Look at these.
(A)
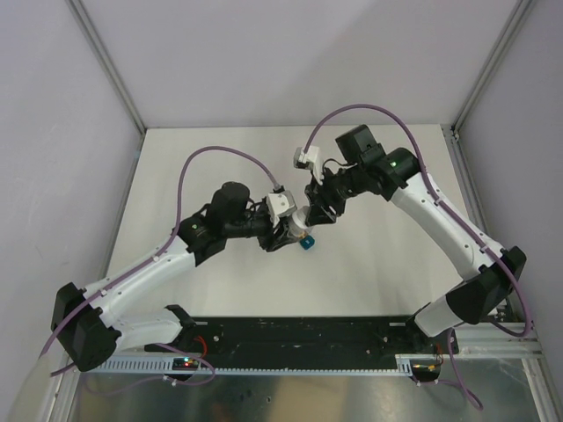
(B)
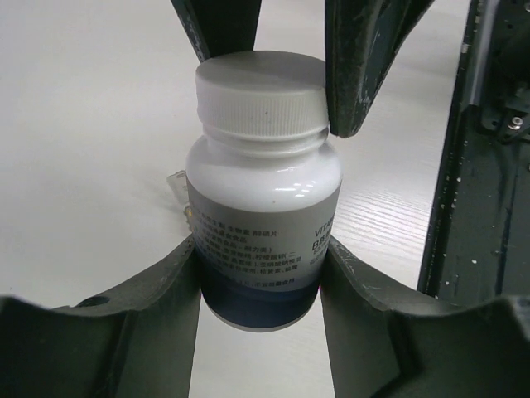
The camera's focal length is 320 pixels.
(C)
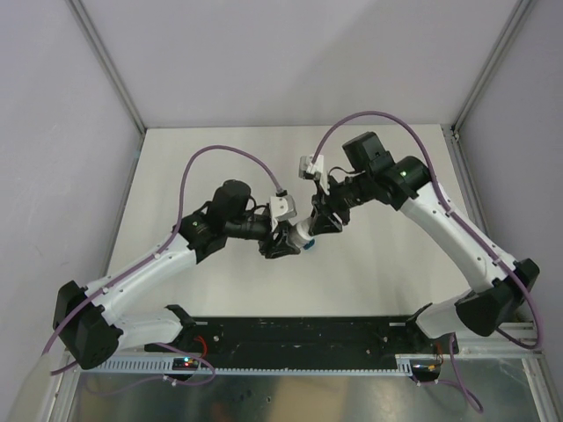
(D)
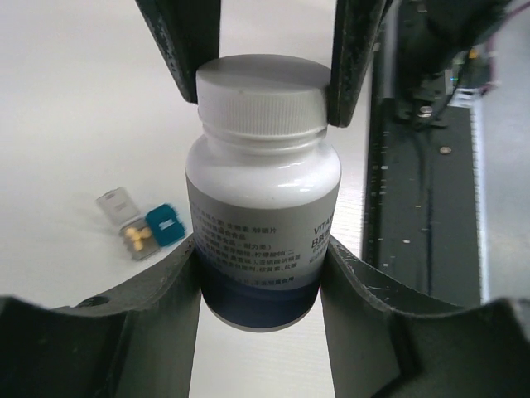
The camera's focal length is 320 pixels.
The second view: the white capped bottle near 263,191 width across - 4.7 centimetres
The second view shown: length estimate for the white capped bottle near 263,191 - 9.5 centimetres
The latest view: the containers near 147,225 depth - 33.4 centimetres
